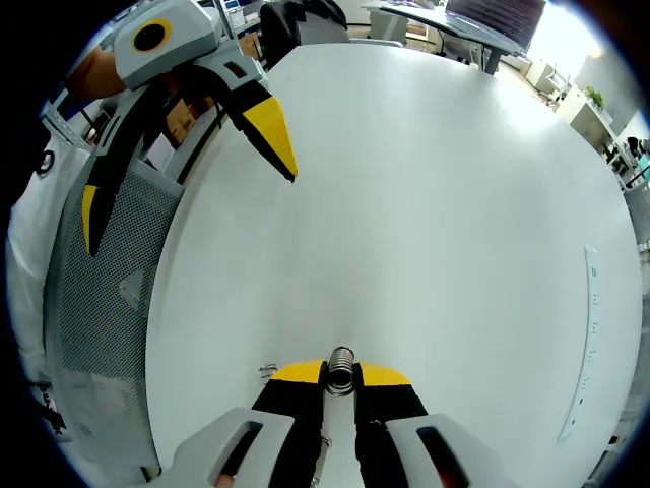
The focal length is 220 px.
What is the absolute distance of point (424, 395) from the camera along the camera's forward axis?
14.0 cm

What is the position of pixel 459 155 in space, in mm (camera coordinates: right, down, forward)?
(141, -120, 197)

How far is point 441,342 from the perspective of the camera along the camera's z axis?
0.151m

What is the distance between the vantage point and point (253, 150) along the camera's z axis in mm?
218

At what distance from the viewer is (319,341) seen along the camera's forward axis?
159 millimetres

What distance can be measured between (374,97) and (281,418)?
33.4 centimetres

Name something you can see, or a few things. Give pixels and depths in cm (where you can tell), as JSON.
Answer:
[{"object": "spring", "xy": [342, 369], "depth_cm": 9.8}, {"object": "mesh chair", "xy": [103, 337]}]

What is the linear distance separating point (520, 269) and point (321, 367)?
208 millimetres

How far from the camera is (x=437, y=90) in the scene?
0.235m

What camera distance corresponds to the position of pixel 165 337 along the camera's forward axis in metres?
0.167

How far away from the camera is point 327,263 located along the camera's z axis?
17.5 centimetres

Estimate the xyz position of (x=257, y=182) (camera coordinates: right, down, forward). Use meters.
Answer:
(-0.082, -0.080, 0.203)

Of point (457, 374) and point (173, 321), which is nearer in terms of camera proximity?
point (457, 374)

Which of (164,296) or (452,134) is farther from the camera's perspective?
(452,134)

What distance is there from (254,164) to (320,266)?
14.2 centimetres

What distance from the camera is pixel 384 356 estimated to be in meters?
0.153

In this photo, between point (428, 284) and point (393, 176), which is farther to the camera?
point (393, 176)

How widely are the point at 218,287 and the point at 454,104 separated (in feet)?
1.279
